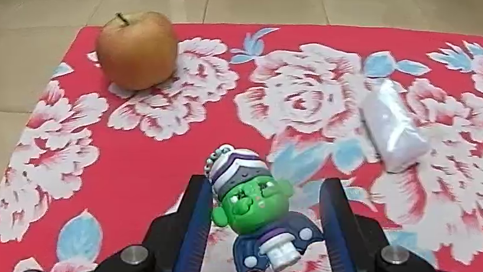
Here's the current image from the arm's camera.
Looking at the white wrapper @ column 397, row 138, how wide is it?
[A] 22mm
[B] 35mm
[B]
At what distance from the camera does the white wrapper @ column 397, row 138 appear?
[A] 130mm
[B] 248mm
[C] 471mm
[B]
